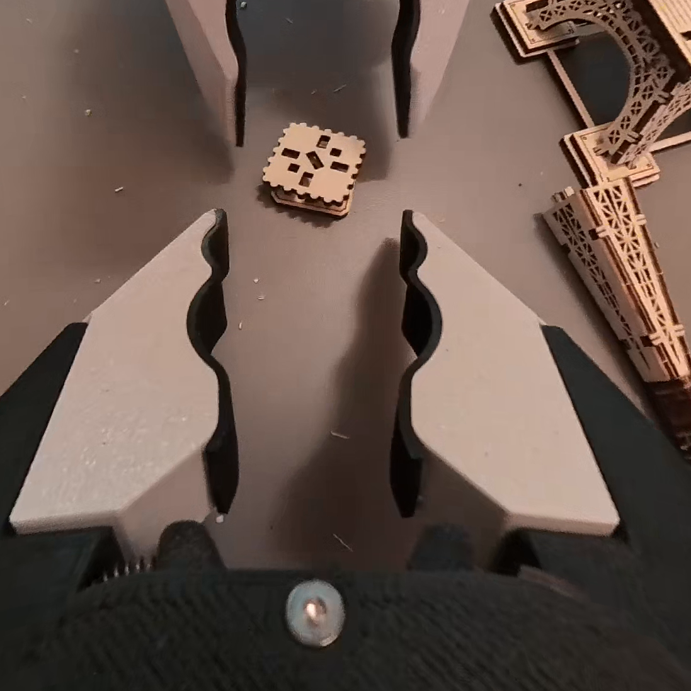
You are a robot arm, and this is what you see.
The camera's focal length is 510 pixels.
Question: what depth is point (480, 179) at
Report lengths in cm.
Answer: 16.8 cm

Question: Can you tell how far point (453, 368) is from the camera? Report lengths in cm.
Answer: 8.5 cm

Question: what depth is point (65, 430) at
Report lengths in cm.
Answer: 7.3 cm

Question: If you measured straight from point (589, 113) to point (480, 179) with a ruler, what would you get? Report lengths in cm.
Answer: 5.1 cm

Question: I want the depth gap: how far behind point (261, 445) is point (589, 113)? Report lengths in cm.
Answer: 3.0 cm

